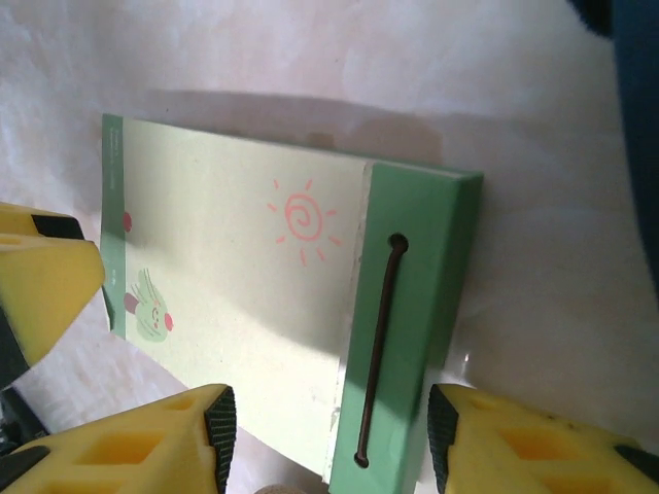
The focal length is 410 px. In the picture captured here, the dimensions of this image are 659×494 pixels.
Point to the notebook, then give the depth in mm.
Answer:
(237, 287), 118 mm

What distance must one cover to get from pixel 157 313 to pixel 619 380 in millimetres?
139

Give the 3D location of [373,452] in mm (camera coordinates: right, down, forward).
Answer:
(11, 49, 99)

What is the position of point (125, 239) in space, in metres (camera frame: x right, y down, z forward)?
(-0.078, -0.005, 0.153)

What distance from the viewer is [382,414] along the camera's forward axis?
0.311ft

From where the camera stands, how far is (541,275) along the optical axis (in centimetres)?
8.5

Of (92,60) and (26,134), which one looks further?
(26,134)

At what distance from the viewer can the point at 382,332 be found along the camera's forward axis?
0.090 m

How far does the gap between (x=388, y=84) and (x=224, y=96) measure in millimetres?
60

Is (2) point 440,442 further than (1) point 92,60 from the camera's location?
No

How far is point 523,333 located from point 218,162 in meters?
0.089

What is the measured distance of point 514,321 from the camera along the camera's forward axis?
0.296ft

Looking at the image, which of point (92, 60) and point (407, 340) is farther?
point (92, 60)

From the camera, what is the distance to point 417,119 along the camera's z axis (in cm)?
9.4

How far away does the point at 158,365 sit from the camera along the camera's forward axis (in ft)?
0.645

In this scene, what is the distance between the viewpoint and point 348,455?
0.104m

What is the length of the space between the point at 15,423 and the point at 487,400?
1.473 ft

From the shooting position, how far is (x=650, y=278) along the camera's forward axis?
0.242 feet
